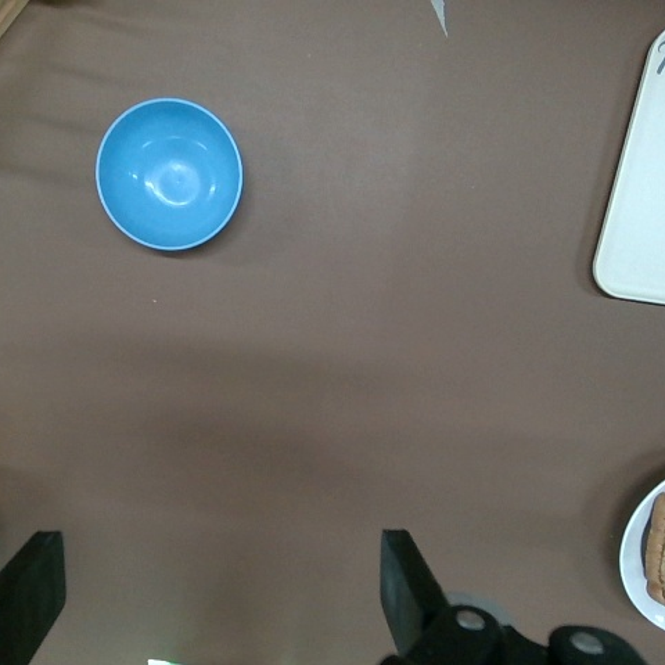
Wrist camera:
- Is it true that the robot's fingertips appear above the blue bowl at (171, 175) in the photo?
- no
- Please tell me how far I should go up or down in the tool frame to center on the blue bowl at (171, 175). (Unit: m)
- up: 0.190 metres
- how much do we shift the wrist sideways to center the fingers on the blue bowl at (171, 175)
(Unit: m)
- left: 0.075 metres
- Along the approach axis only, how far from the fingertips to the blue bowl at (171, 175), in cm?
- 37.8 centimetres
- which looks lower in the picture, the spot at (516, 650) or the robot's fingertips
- the spot at (516, 650)
